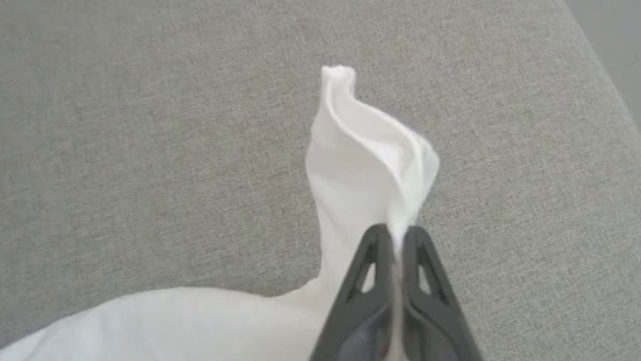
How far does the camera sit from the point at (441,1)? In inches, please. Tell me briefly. In this image, the depth of the point at (441,1) is roughly 10.4in.
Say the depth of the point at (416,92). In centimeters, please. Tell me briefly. Along the camera's viewing axis, the point at (416,92) is 23.7cm out.
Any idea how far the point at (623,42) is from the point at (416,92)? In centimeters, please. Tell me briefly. The segment joining the point at (623,42) and the point at (416,92) has a length of 61.1cm.
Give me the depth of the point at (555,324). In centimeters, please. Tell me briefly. The camera is separated from the point at (555,324) by 18.7cm.
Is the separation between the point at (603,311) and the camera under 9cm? nope
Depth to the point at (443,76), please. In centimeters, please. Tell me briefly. The point at (443,76) appears at a camera distance of 24.0cm.
